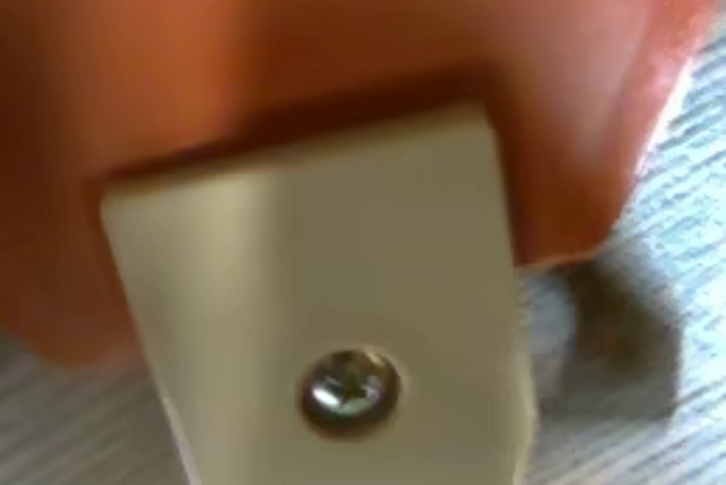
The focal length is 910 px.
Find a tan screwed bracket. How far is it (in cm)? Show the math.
Location: (315, 250)
Opposite edges: (177, 440), (528, 365)
Apparent span = sqrt((528 - 177)^2 + (440 - 365)^2) = 359 px
Real span ≈ 3.3 cm
Depth = focal length * real span / apparent span = 910 * 3.3 / 359 = 8.4 cm
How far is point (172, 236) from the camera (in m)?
0.078
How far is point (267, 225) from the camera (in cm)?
7.8
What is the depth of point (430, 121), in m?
0.078
